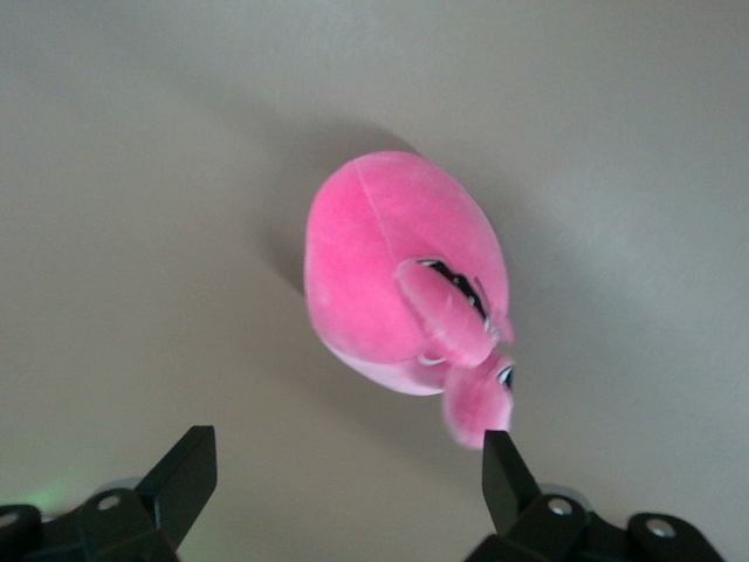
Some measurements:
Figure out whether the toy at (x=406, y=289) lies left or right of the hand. Right
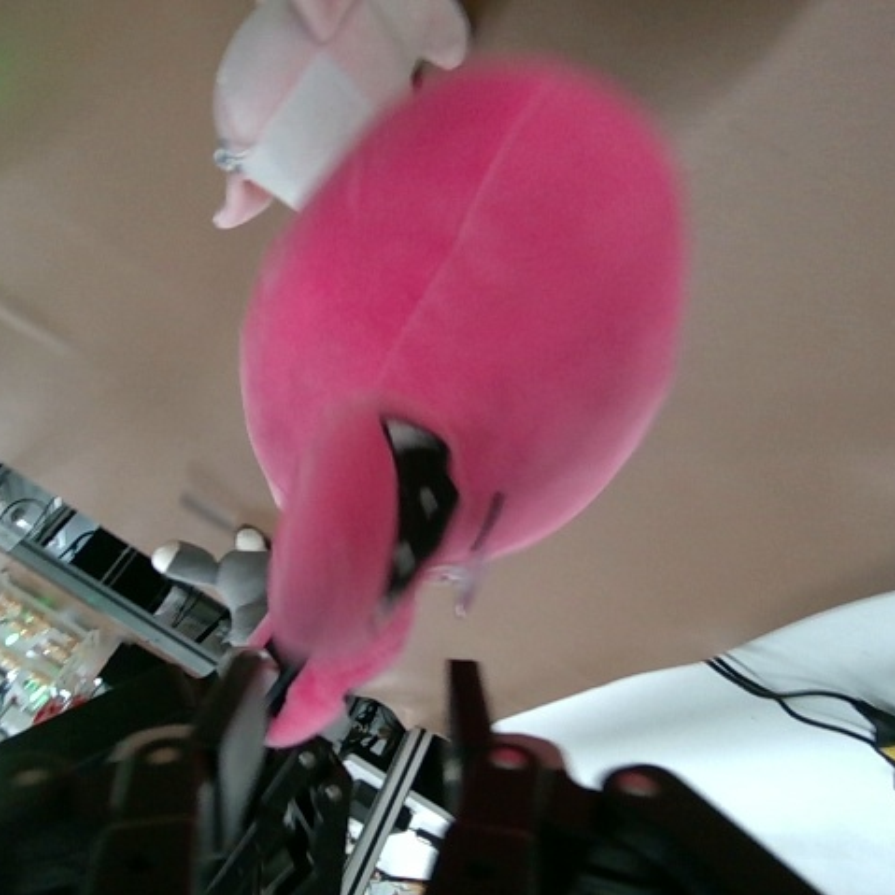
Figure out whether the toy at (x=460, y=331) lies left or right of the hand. Right
